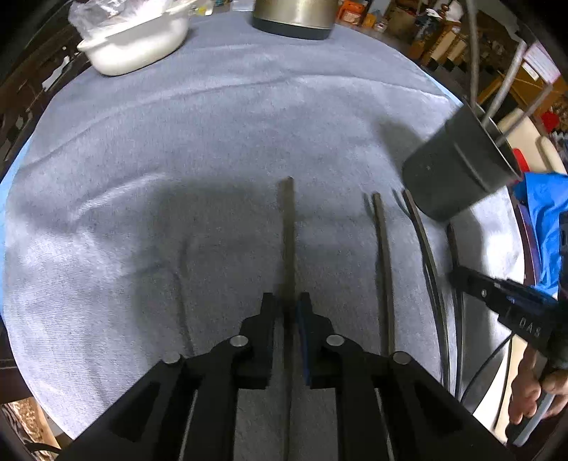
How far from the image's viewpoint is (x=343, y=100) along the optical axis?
0.194 metres

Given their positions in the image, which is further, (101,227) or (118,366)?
(101,227)

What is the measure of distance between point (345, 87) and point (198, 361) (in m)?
0.288

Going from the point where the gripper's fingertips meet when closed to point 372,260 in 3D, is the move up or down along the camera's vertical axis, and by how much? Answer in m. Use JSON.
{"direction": "up", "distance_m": 0.022}

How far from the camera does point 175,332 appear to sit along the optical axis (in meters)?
0.111

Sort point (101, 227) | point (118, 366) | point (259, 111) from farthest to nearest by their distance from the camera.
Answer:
point (259, 111)
point (101, 227)
point (118, 366)

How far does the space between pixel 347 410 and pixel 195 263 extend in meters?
0.112

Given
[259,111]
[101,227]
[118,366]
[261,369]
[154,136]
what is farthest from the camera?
[259,111]

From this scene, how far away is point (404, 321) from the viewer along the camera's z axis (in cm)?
13.7

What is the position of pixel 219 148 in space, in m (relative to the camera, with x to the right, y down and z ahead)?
(-0.048, -0.072, 0.150)

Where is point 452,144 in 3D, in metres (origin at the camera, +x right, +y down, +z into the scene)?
(0.123, -0.072, 0.110)

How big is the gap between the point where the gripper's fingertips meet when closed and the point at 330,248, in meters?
0.046

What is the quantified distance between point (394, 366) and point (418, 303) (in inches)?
4.17

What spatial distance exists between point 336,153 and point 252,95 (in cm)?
10.0

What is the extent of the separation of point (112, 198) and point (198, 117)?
3.87 inches

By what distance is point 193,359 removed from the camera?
0.222 feet

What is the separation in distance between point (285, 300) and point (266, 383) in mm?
66

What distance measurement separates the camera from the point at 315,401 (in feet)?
0.370

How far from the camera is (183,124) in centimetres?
15.2

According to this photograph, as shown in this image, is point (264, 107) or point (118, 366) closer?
point (118, 366)

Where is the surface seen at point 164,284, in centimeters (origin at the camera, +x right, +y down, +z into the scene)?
(-7.2, 2.5, 11.8)

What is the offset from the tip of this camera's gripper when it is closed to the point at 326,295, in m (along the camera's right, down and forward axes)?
(0.028, -0.002, 0.003)

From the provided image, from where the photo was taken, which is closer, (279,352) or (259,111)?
(279,352)

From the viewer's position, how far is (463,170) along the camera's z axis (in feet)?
0.364

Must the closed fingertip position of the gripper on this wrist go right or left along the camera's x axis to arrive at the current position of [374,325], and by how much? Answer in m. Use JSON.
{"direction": "right", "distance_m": 0.063}

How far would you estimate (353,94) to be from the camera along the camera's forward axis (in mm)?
202

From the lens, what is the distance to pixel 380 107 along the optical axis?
20.6 centimetres
